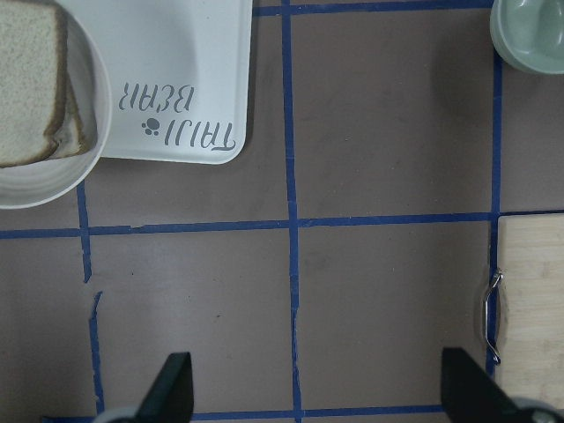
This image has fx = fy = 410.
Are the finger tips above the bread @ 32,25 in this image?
No.
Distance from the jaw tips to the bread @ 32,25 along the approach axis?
Close to 22.5 cm.
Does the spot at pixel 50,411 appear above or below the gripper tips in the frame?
In the frame, the spot at pixel 50,411 is below the gripper tips.
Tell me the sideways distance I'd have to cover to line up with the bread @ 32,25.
Looks like 23.7 cm to the left.
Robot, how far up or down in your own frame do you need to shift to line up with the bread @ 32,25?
That's 20.0 cm up, gripper frame.
